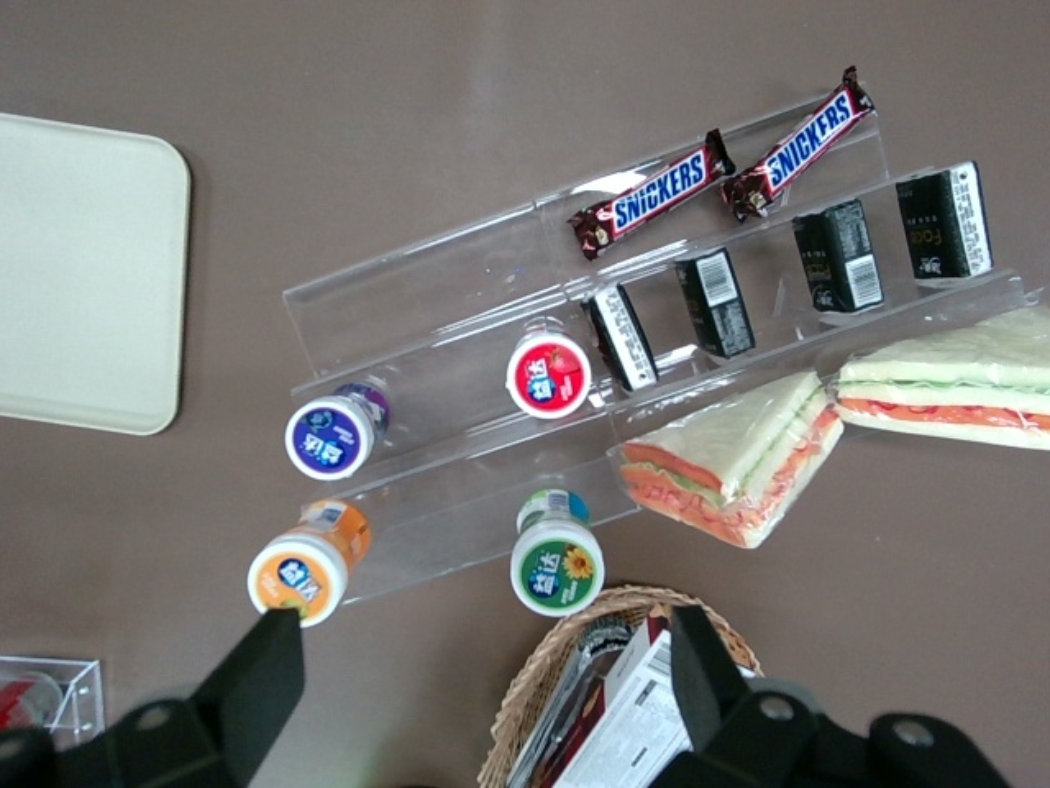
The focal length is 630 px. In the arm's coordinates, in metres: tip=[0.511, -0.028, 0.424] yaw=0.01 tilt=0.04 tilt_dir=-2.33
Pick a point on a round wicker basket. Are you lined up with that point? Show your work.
Round wicker basket: at (632, 603)
Going straight down, the gripper lands at: (529, 414)
Gap right in the picture ≈ 0.084 m
Gap up in the picture ≈ -0.196 m
Picture right, in the arm's axes = (cos(yaw), sin(yaw)) = (cos(0.01), sin(0.01)) = (1.000, 0.010)
Picture up, in the arm's axes = (-sin(yaw), cos(yaw)) = (-0.010, 1.000)
Move = gap right × picture right + gap up × picture up = 0.084 × (1.000, 0.010) + (-0.196) × (-0.010, 1.000) = (0.086, -0.195) m
New position = tip + move = (0.511, -0.028) + (0.086, -0.195) = (0.597, -0.223) m
Distance to move = √(0.086² + (-0.195)²) = 0.213 m
Lined up (within 0.02 m)? 0.213 ≥ 0.02, so no
